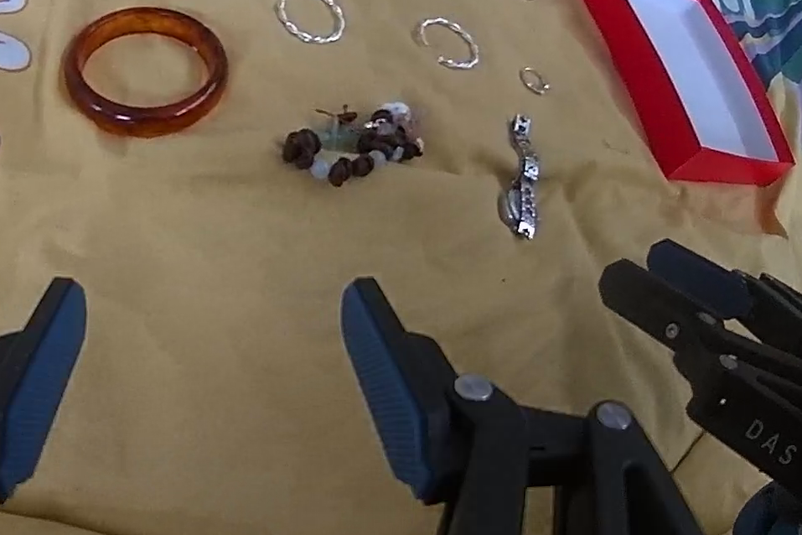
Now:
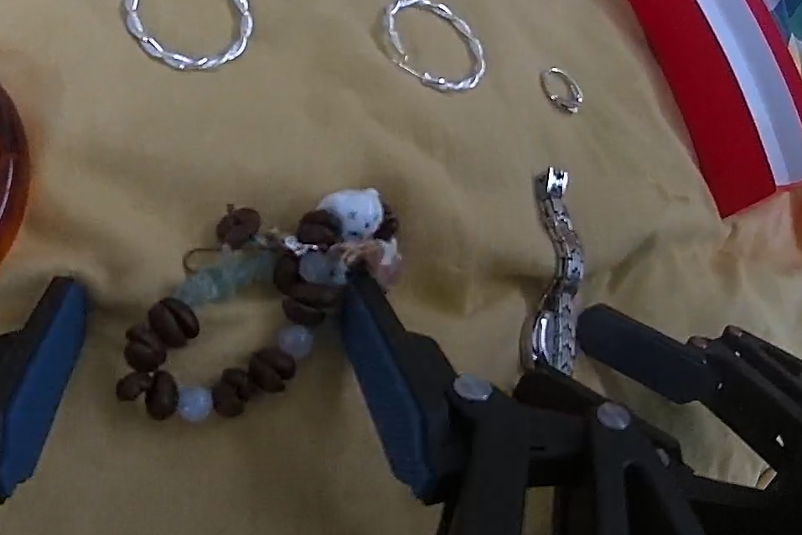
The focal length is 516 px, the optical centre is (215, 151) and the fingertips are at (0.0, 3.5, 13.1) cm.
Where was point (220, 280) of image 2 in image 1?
[330, 134]
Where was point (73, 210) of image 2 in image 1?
[252, 94]
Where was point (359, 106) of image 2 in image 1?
[401, 68]
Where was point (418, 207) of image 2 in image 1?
[432, 118]
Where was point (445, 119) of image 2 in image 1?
[451, 80]
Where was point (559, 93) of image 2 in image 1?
[532, 81]
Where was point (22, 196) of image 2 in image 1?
[224, 83]
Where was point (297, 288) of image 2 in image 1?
[367, 139]
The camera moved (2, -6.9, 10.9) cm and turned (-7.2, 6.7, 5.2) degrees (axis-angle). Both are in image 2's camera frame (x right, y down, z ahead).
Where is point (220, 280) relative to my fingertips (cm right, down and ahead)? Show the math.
Match in image 1: (330, 134)
Lens distortion: small
Corrected for the turn = (330, 134) rotated by (7.2, -6.7, -5.2) degrees = (264, 62)
Parallax in y = 62 - 280 = -218 px
Pixels from centre = 62 - 151 = -89 px
Depth = (focal length · move down - pixels from centre · move ahead) / parallax = (516 · (-6.9) - (-89) · 10.9) / (-218) = (-3560.4 - (-970.1)) / (-218) = -2590.3 / (-218) = 11.9 cm
Right of the camera = (x - centre x) · depth / focal length = (220 - 215) · 11.9 / 516 = 0.1 cm
Down from the camera = (y - centre y) · depth / focal length = (280 - 151) · 11.9 / 516 = 3.0 cm
Offset = (right, down, depth) - fingertips = (0.1, 3.0, 11.9) - (0.0, 3.5, 13.1) = (0.1, -0.5, -1.2) cm
Between the fingers? yes
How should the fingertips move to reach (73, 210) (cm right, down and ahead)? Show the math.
Match in image 1: (252, 94)
Lens distortion: small
Corrected for the turn = (252, 94) rotated by (7.2, -6.7, -5.2) degrees = (183, 27)
Parallax in y = 27 - 210 = -183 px
Pixels from centre = 27 - 151 = -124 px
Depth = (focal length · move down - pixels from centre · move ahead) / parallax = (516 · (-6.9) - (-124) · 10.9) / (-183) = (-3560.4 - (-1351.6)) / (-183) = -2208.8 / (-183) = 12.1 cm
Right of the camera = (x - centre x) · depth / focal length = (73 - 215) · 12.1 / 516 = -3.3 cm
Down from the camera = (y - centre y) · depth / focal length = (210 - 151) · 12.1 / 516 = 1.4 cm
Offset = (right, down, depth) - fingertips = (-3.3, 1.4, 12.1) - (0.0, 3.5, 13.1) = (-3.3, -2.1, -1.0) cm
Between the fingers? no
